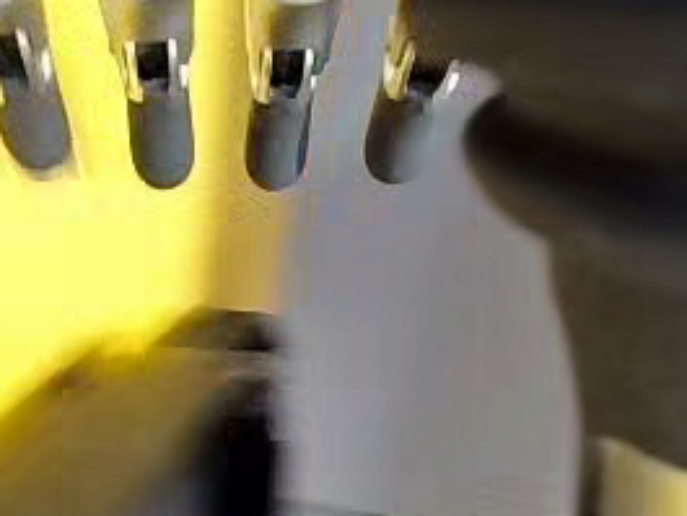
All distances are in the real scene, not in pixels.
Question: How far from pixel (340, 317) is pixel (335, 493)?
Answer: Roughly 166 millimetres in a straight line.

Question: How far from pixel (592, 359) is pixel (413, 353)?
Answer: Roughly 626 millimetres in a straight line.

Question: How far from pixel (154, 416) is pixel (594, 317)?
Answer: Roughly 108 millimetres in a straight line.

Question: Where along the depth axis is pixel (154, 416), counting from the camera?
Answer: That's 165 millimetres.

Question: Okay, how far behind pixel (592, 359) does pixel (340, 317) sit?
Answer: 622 millimetres more distance.

